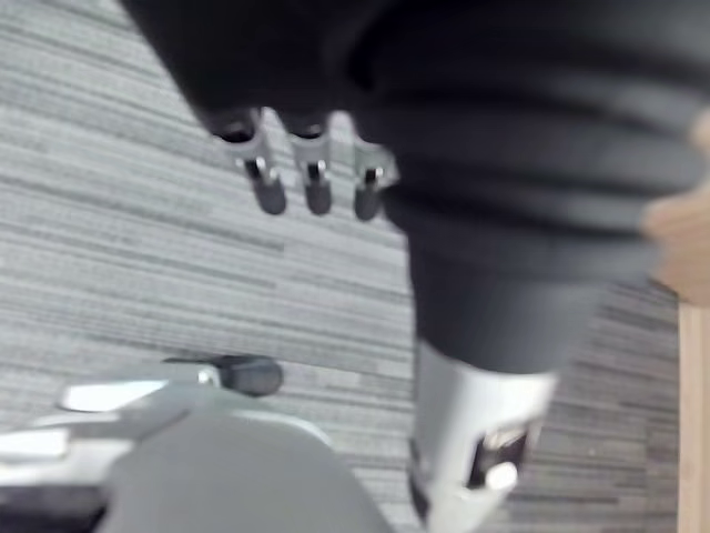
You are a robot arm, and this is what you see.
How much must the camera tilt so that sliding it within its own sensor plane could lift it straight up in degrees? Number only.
71
